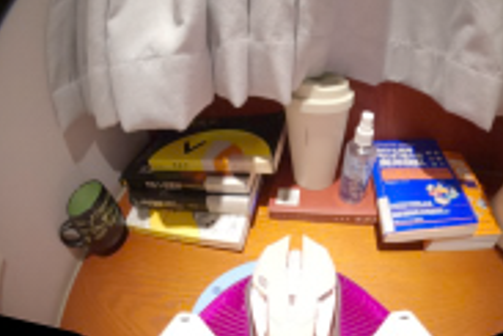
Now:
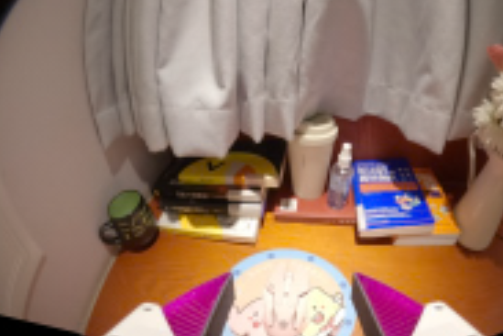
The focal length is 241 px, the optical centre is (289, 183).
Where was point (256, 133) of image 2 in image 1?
[236, 93]
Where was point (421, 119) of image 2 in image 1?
[465, 83]
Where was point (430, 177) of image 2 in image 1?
[462, 164]
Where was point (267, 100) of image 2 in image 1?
[252, 45]
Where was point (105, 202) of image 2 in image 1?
[66, 196]
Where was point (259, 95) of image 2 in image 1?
[239, 36]
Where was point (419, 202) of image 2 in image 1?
[456, 194]
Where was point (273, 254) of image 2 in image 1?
hidden
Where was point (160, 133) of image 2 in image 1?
[108, 101]
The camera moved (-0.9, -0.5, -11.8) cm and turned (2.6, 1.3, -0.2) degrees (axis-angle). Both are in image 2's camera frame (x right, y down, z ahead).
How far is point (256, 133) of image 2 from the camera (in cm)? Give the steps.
In image 1: (236, 93)
Lens distortion: too large to triangulate
Depth by eye ≈ 33.5 cm
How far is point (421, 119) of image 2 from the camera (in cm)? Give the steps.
In image 1: (465, 83)
Lens distortion: too large to triangulate
Depth by eye ≈ 33.3 cm
